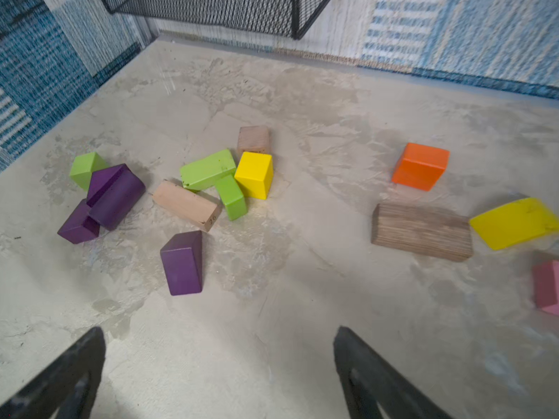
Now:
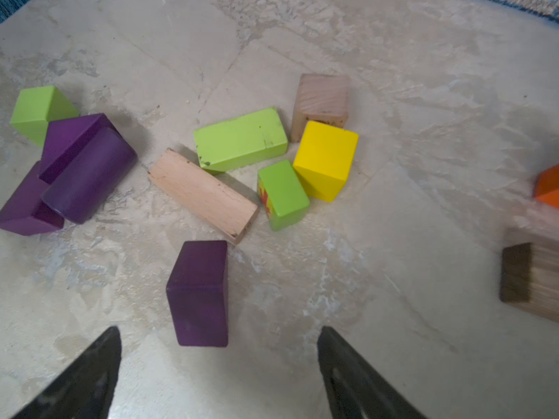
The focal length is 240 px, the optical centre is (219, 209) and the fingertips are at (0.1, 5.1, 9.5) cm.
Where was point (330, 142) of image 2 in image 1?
[255, 160]
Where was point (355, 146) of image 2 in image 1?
[269, 161]
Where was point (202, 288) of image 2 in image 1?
[182, 249]
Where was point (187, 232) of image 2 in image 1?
[176, 229]
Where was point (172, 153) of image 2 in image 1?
[166, 181]
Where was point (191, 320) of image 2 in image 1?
[177, 274]
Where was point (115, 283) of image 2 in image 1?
[131, 264]
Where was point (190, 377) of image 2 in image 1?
[177, 314]
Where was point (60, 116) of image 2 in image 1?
[99, 168]
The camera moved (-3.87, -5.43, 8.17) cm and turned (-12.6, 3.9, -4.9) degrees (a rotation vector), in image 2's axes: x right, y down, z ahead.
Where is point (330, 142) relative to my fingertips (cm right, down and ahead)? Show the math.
Match in image 1: (255, 160)
Lens distortion: small
Corrected for the turn = (255, 160) rotated by (12.6, -3.9, 4.9) degrees = (247, 105)
Disparity in x = 247 − 330 = -83 px
Pixels from centre = 247 − 219 = 28 px
Depth = (focal length × move right − pixels from centre × move ahead) / disparity = (240 × (-3.87) − 28 × 8.17) / (-83) = (-928.8 − 228.76) / (-83) = -1157.56 / (-83) = 13.9 cm
Right of the camera ≈ 6.5 cm
Down from the camera ≈ -3.7 cm
From the fingertips = (right, down, depth) − fingertips = (6.5, -3.7, 13.9) − (0.1, 5.1, 9.5) = (6.4, -8.8, 4.4) cm
Between the fingers? no
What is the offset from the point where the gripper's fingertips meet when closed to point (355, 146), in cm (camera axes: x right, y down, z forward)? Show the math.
Match in image 1: (269, 161)
Lens distortion: small
Corrected for the turn = (269, 161) rotated by (12.6, -3.9, 4.9) degrees = (261, 108)
Disparity in x = 261 − 355 = -94 px
Pixels from centre = 261 − 219 = 42 px
Depth = (focal length × move right − pixels from centre × move ahead) / disparity = (240 × (-3.87) − 42 × 8.17) / (-94) = (-928.8 − 343.14) / (-94) = -1271.94 / (-94) = 13.5 cm
Right of the camera ≈ 7.6 cm
Down from the camera ≈ -3.3 cm
From the fingertips = (right, down, depth) − fingertips = (7.6, -3.3, 13.5) − (0.1, 5.1, 9.5) = (7.5, -8.4, 4.0) cm
Between the fingers? no
